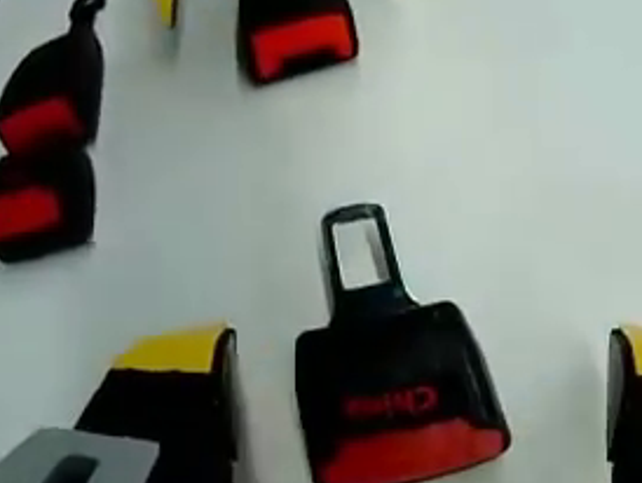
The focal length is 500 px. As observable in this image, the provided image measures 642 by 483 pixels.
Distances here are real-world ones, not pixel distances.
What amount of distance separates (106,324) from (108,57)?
16.1cm

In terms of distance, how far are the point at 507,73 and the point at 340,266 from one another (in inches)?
4.34

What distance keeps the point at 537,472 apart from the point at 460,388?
0.041m

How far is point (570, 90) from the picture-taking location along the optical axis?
0.592 feet

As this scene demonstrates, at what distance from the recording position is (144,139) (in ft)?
0.695

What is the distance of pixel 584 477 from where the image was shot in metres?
0.116

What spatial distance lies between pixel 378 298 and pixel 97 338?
0.103m

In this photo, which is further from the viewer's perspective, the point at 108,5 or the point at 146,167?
the point at 108,5

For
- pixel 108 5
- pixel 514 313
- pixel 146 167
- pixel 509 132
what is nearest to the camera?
pixel 514 313

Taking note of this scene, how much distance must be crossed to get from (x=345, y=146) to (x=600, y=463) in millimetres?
143

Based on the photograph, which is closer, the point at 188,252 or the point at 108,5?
the point at 188,252

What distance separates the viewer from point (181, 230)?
0.603 feet

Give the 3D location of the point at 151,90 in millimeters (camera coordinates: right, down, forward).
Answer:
(-86, -70, 229)

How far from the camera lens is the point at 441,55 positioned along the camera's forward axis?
0.204 m

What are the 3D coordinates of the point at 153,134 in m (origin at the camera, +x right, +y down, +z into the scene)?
(-0.077, -0.044, 0.213)

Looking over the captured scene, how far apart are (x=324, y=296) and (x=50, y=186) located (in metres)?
0.112

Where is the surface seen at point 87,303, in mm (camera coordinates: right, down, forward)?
(-89, 28, 175)

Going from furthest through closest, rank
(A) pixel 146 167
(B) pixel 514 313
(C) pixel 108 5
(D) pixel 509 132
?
(C) pixel 108 5 > (A) pixel 146 167 > (D) pixel 509 132 > (B) pixel 514 313

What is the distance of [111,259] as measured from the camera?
0.600 feet

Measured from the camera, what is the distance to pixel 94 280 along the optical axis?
18.0 centimetres

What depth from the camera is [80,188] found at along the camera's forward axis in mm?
189

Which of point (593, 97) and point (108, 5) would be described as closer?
point (593, 97)

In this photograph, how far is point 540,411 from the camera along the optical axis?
128 mm
